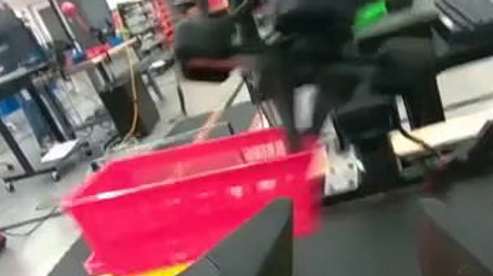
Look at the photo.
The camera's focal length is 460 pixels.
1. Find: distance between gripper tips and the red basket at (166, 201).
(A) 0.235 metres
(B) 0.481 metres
(A)
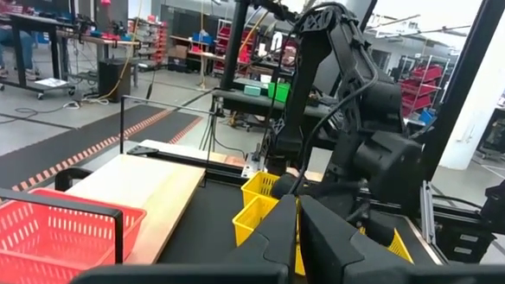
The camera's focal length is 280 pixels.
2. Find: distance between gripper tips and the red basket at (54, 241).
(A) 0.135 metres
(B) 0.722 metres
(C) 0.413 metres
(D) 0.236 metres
(C)
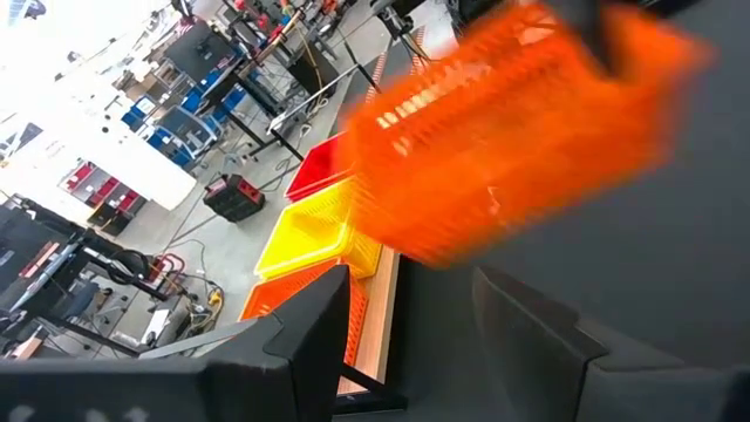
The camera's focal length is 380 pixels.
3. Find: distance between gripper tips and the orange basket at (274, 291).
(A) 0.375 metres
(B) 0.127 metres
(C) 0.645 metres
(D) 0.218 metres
(A)
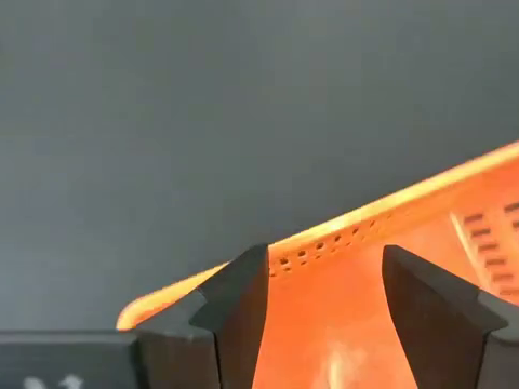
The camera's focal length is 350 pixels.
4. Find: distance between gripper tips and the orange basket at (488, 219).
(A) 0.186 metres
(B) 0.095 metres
(B)
